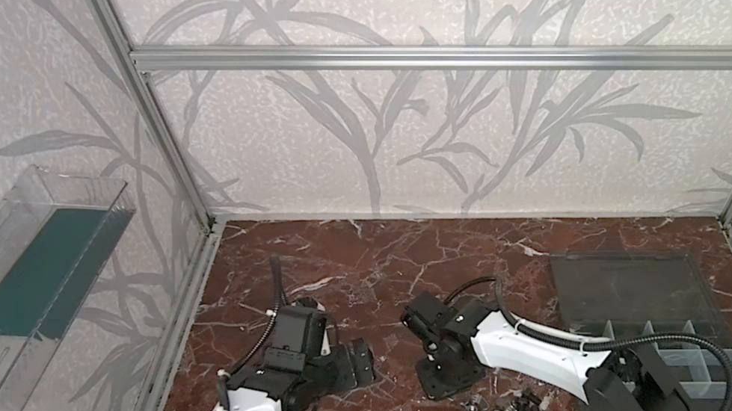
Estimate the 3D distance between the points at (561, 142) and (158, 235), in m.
0.838
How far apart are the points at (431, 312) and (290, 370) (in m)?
0.214
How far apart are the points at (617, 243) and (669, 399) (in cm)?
65.2
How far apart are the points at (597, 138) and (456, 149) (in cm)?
29.0
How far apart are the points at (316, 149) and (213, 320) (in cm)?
40.0
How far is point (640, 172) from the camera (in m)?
1.195
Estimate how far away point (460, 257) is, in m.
1.173
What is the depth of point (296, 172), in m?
1.190
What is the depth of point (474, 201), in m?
1.254
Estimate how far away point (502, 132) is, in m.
1.117
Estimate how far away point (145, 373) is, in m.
1.045
